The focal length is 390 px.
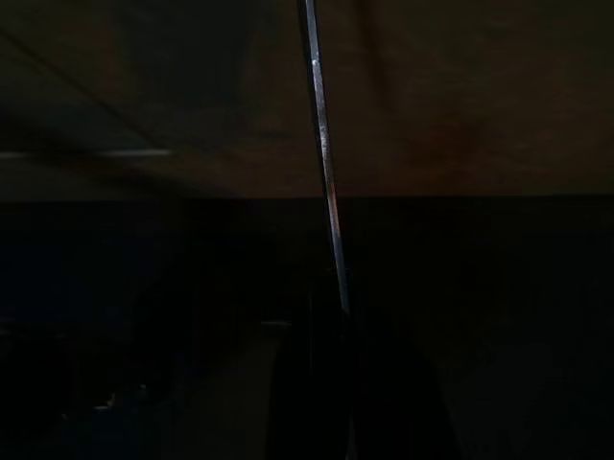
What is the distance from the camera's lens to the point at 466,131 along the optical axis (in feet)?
1.13

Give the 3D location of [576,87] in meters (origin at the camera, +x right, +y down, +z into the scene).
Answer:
(0.186, -0.093, 0.263)

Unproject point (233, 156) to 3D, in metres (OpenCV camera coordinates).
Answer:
(-0.083, -0.076, 0.439)

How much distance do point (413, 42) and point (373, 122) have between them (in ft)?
0.36

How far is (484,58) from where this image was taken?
230mm

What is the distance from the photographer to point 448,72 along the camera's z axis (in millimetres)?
246

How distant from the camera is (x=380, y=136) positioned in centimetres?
36.0

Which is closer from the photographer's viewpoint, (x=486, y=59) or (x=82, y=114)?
(x=486, y=59)

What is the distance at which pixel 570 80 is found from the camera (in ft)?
0.83

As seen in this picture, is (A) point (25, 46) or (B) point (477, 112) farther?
(B) point (477, 112)

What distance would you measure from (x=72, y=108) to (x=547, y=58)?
338mm

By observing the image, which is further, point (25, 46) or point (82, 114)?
point (82, 114)

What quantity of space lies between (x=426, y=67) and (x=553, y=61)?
75 millimetres

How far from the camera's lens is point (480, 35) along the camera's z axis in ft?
0.69

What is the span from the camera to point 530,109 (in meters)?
0.30

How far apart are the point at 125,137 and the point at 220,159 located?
107 millimetres

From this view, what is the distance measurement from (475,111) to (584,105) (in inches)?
3.12

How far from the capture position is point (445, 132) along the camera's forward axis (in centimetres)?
34.8

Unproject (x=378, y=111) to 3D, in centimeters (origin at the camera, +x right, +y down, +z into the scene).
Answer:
(5.7, -8.7, 30.2)

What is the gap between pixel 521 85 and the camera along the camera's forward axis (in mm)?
260

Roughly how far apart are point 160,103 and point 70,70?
0.06 metres
